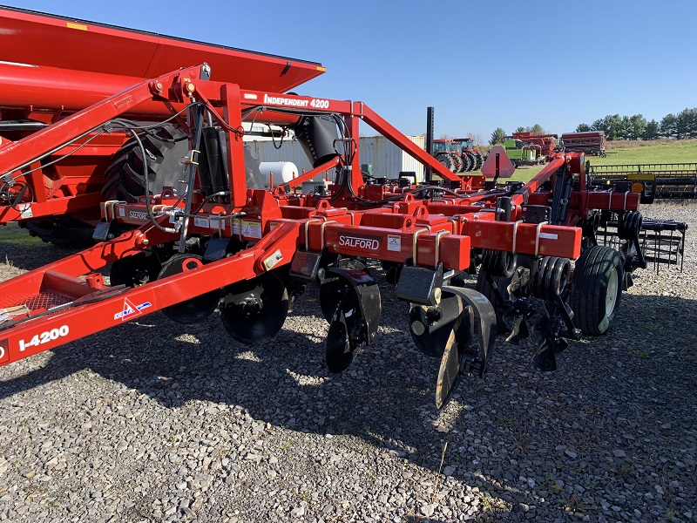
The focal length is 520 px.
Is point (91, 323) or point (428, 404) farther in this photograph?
point (428, 404)

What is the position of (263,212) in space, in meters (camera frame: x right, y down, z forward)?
(-0.55, -0.32, 3.35)

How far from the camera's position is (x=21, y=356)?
6.72 ft

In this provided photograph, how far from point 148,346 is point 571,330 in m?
2.98

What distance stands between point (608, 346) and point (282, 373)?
2307mm

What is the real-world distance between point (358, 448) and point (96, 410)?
59.6 inches

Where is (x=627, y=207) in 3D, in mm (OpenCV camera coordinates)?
(2559, -499, 4742)

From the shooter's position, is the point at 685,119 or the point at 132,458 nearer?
the point at 132,458

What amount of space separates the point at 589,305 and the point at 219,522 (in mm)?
2772

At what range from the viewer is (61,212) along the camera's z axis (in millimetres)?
5207

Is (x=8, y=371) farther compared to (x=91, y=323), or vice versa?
(x=8, y=371)

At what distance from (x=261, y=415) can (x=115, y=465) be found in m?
0.76

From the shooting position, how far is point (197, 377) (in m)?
3.31

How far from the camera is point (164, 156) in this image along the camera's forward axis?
5.18 m

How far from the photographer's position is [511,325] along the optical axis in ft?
11.6

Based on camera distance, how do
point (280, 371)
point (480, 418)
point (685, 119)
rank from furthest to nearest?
point (685, 119) > point (280, 371) > point (480, 418)

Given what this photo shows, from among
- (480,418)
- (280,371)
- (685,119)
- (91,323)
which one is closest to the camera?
(91,323)

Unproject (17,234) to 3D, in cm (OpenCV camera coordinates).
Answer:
(-624, -50, 977)

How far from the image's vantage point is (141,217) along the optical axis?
416 centimetres

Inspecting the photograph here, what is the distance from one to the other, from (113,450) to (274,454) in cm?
79

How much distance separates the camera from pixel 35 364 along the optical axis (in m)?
3.53

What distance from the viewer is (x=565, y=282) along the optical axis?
346cm

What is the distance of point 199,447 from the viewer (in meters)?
2.56
